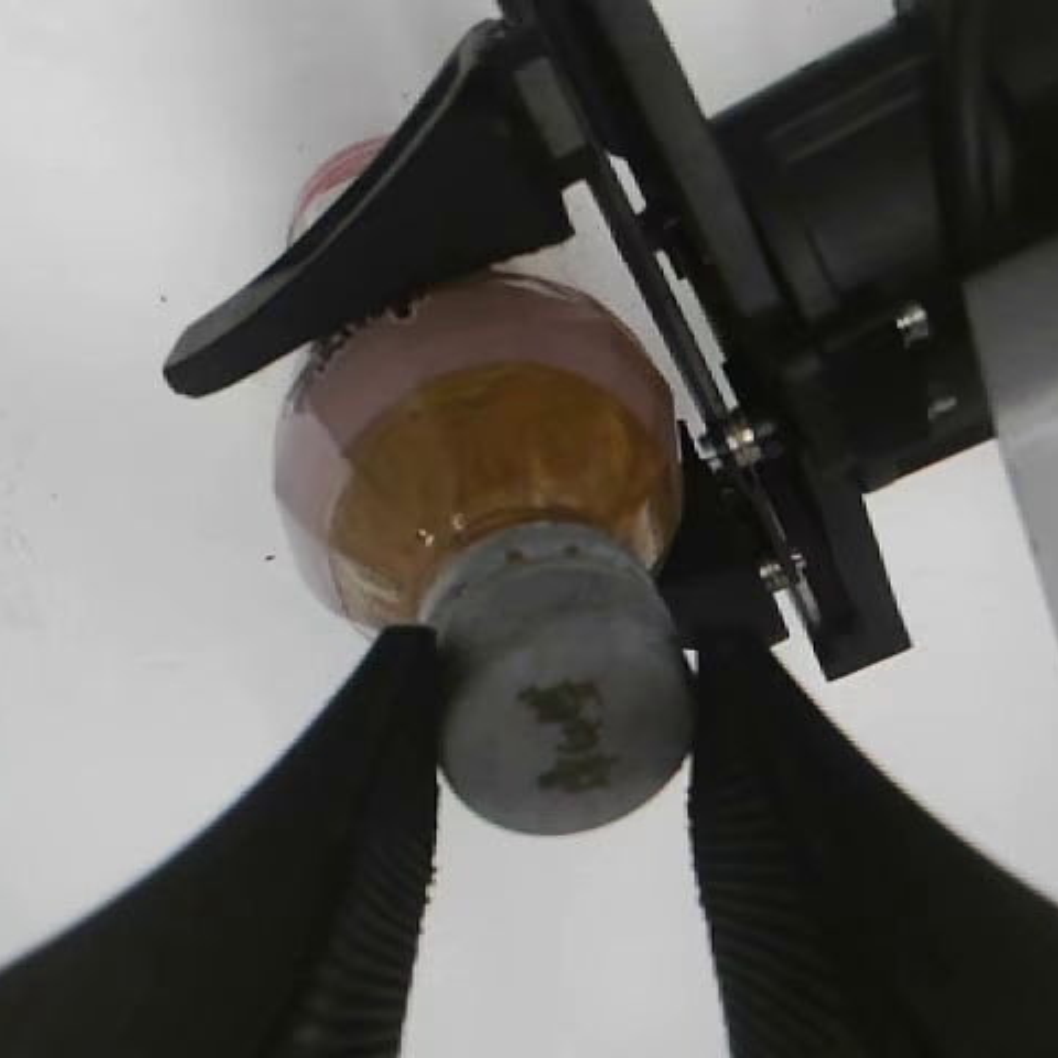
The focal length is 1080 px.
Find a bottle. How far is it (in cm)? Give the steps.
Pixel: (479, 450)
Opposite edges: (365, 627), (677, 483)
Apparent size = √((677 - 365)² + (627 - 483)²) = 344 px
Physical size ≈ 4.8 cm
Distance from the camera = focal length × physical size / apparent size = 1080 × 4.8 / 344 = 15.1 cm
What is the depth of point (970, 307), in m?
0.101
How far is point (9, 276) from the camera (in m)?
0.283
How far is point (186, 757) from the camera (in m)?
0.358
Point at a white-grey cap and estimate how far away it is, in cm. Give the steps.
Pixel: (567, 699)
Opposite edges: (541, 523), (578, 831)
Apparent size = √((578 - 541)² + (831 - 523)²) = 310 px
Physical size ≈ 3.4 cm
Distance from the camera = focal length × physical size / apparent size = 1080 × 3.4 / 310 = 11.8 cm
